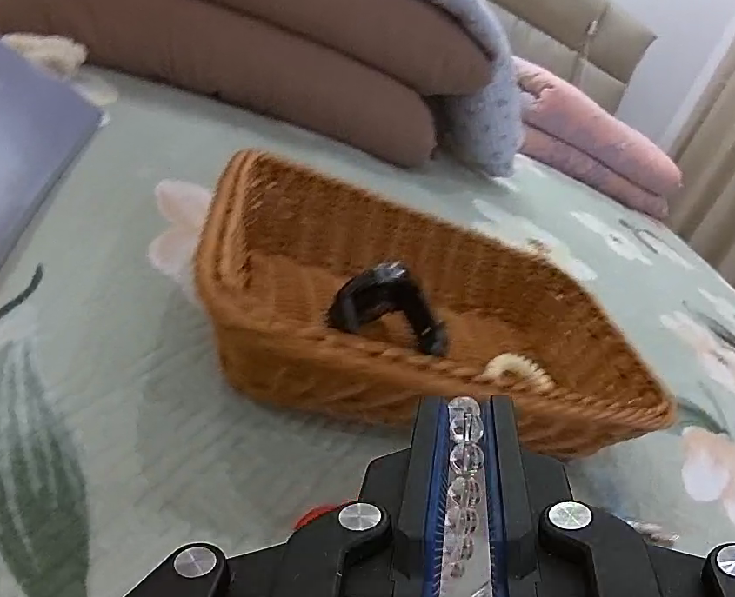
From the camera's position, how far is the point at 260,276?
1.082 feet

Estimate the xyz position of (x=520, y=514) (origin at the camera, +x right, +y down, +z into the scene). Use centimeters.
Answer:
(2.3, 3.5, 8.0)

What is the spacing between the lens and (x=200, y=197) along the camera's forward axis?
397mm

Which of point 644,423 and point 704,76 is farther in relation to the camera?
point 704,76

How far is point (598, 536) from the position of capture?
0.071 m

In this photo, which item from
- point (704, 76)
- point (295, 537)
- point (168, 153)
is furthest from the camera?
point (704, 76)

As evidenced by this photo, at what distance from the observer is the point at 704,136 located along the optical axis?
78.03 inches

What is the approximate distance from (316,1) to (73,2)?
11.45 inches

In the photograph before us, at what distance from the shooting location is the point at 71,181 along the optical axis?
333mm

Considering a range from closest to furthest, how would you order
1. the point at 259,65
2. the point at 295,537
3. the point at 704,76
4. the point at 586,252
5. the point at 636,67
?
the point at 295,537 < the point at 259,65 < the point at 586,252 < the point at 636,67 < the point at 704,76

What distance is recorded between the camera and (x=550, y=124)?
129.7cm

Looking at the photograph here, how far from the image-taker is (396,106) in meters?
0.667

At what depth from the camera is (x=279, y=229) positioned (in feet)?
1.180

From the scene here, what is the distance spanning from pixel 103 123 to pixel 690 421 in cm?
60.5

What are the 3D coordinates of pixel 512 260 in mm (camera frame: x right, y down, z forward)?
(114, -30, 413)

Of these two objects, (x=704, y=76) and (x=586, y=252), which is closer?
(x=586, y=252)

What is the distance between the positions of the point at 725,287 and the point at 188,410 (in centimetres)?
139.8

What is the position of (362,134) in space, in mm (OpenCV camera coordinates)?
(-11, -207, 663)

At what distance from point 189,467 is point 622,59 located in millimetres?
2184

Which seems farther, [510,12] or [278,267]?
[510,12]

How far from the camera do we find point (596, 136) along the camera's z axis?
52.13 inches

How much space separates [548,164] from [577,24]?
2.601 feet

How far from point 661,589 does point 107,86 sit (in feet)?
1.973
